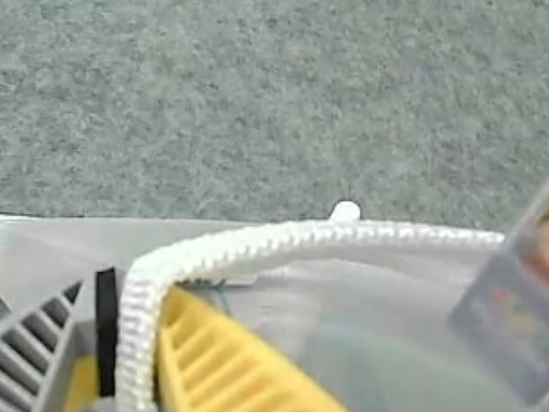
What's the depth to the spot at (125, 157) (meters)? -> The depth is 0.331 meters.
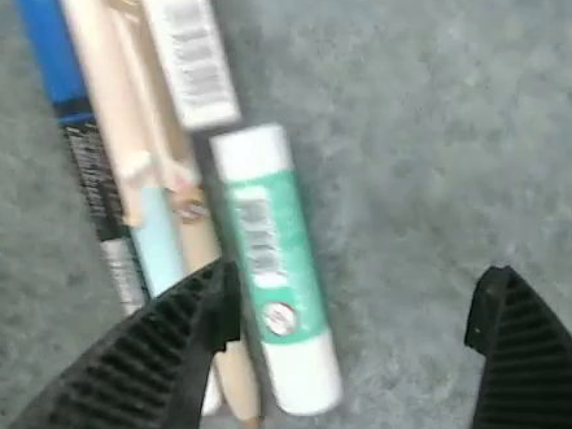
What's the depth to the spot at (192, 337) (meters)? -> The depth is 0.107 meters.
